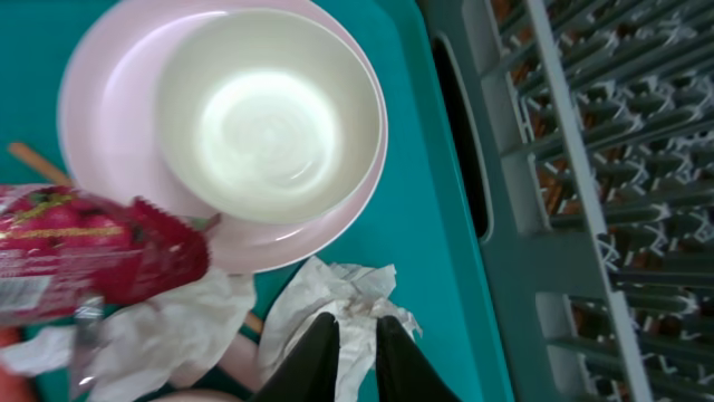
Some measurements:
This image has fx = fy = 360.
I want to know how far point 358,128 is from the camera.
Around 0.221 m.
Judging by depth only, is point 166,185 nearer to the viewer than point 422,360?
no
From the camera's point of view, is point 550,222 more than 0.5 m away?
no
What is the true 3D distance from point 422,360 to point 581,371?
About 0.188 m apart.
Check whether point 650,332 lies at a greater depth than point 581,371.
yes
